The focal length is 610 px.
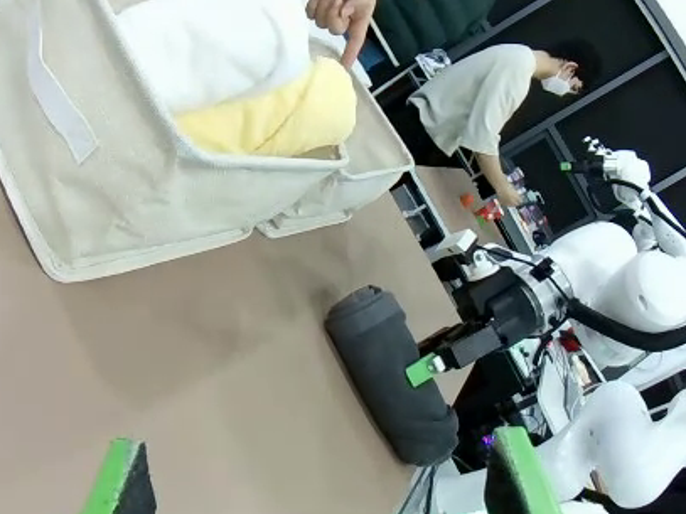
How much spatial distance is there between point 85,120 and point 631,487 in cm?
86.9

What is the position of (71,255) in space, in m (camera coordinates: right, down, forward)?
(-0.172, -0.002, 0.364)

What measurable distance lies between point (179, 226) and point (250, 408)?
164 mm

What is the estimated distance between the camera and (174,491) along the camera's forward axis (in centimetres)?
36.4

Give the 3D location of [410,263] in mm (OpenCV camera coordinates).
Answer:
(116, 11, 1050)

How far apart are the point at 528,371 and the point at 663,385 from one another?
103.83 inches

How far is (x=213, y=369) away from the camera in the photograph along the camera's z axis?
0.46 meters

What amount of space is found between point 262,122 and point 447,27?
2235 mm

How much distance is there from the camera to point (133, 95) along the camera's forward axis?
322 millimetres

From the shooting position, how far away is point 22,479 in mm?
276

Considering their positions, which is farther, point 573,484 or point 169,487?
point 573,484

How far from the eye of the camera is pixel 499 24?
3.97 m

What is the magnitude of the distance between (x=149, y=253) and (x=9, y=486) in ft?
0.73

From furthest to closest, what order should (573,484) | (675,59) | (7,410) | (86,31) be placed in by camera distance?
1. (675,59)
2. (573,484)
3. (86,31)
4. (7,410)

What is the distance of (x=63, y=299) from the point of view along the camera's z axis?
1.200 ft

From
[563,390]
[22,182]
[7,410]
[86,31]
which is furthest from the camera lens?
[563,390]

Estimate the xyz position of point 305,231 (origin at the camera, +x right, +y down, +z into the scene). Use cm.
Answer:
(-4.5, -3.1, 75.0)

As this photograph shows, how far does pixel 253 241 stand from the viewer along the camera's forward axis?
62.2cm

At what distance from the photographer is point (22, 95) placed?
1.155ft

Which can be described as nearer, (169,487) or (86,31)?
(86,31)

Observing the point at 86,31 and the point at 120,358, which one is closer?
the point at 86,31

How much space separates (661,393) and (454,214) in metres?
2.80

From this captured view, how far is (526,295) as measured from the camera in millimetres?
672
